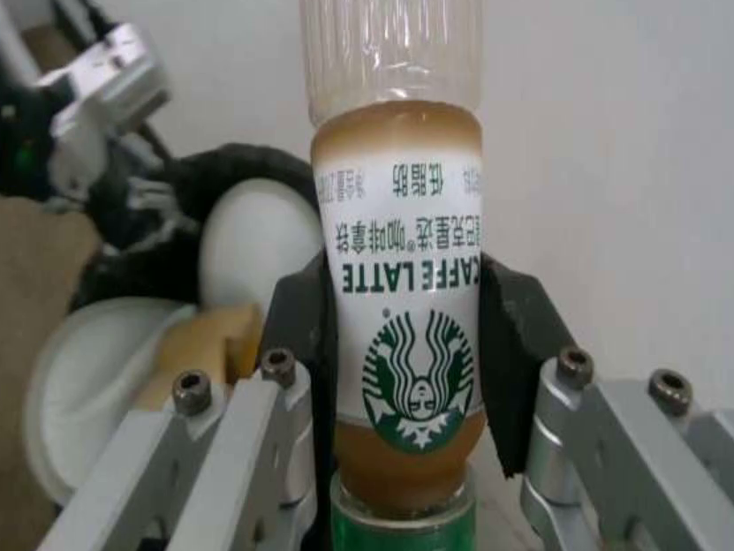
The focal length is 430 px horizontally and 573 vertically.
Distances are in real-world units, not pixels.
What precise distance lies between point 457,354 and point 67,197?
283 millimetres

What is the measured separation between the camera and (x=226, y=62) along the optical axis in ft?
1.910

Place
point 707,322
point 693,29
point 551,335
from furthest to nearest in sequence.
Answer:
point 707,322, point 693,29, point 551,335

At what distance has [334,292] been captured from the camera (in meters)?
0.111

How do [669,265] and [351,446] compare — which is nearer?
[351,446]

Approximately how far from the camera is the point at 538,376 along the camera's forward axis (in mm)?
87

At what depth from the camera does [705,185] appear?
0.870ft

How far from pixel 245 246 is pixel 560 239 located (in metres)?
0.250

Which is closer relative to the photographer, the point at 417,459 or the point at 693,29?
the point at 417,459

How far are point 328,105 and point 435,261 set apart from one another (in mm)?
40

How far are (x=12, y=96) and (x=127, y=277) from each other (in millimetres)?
114

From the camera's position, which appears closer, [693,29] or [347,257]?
[347,257]

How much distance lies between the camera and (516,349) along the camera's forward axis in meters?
0.091

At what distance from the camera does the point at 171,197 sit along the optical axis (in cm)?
33.0

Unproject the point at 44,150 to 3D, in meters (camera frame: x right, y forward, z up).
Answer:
(-0.199, 0.262, 0.058)

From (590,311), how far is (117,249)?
368mm

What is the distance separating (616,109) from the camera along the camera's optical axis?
0.282m

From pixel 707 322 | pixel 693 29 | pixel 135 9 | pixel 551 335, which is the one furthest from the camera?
pixel 135 9

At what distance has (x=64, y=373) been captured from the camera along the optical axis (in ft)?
0.951

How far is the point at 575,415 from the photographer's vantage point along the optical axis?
78 millimetres

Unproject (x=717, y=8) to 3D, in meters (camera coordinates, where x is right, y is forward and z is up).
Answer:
(0.187, 0.231, 0.107)

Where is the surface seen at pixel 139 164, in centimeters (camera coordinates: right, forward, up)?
(-16.8, 31.3, 6.1)

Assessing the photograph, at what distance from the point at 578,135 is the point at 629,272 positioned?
8.6 cm
